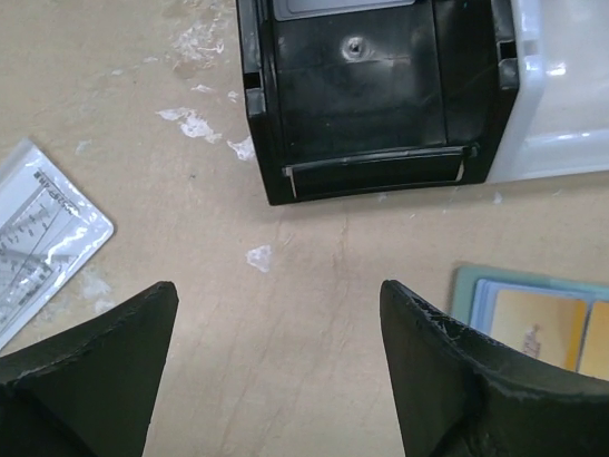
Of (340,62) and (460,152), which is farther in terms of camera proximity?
(340,62)

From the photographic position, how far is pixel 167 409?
282mm

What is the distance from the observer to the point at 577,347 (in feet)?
0.874

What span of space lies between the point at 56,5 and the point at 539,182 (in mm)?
323

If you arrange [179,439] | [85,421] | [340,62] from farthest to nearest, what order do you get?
[179,439] > [340,62] > [85,421]

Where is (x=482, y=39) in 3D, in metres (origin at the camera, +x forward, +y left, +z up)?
(0.197, -0.082, 0.087)

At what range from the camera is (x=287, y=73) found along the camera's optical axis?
0.263 meters

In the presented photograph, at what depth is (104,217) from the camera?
272 mm

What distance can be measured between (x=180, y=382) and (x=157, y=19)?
231 millimetres

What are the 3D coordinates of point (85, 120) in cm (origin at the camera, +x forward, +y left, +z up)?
(27.1, 14.0, 6.8)

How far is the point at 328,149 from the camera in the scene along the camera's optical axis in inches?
10.43

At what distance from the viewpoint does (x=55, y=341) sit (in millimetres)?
90

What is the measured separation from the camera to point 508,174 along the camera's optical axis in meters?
0.231

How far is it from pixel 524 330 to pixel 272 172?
0.187 meters

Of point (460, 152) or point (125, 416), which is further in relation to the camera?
point (460, 152)

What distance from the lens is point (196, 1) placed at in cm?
26.4

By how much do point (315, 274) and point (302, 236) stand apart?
2.5 cm
